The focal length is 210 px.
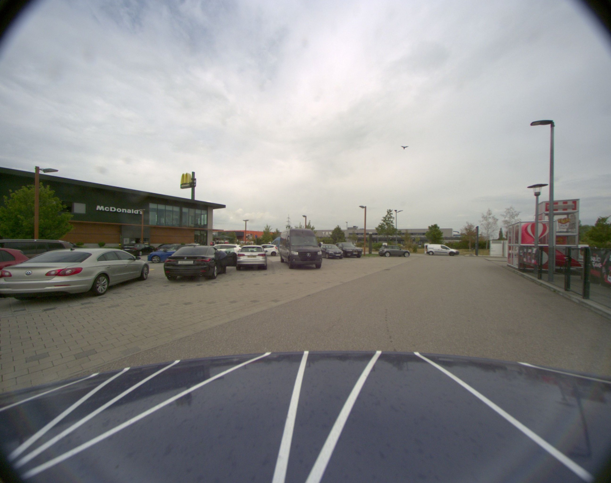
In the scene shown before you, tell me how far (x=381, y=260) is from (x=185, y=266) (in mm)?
17158

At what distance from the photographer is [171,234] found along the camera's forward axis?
38.5 metres

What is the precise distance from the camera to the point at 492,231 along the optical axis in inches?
1815

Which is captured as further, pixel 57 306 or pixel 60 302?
pixel 60 302

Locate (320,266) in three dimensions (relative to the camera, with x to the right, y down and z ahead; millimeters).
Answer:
(875, 1419, 13289)

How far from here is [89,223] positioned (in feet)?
98.1

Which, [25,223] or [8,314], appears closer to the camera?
[8,314]

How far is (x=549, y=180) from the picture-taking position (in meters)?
7.84

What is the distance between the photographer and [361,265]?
16.6 m

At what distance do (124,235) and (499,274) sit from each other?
141ft

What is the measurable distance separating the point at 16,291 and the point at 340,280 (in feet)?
32.0

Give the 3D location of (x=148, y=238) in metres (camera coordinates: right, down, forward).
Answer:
(-25.77, -0.92, 34.85)

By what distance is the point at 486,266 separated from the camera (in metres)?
15.3

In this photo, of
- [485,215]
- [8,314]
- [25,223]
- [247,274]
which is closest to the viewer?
[8,314]

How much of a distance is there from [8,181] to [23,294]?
113ft

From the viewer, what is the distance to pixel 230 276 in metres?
10.9

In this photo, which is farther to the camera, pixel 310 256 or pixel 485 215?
pixel 485 215

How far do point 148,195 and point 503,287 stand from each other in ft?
140

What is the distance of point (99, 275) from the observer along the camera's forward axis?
6.29m

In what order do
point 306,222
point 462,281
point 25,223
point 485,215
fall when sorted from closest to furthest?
point 462,281 → point 25,223 → point 306,222 → point 485,215

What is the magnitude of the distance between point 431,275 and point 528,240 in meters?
5.82

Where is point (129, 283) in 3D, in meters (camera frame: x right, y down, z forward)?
(-6.53, 1.45, 7.91)

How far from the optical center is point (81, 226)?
2924 cm
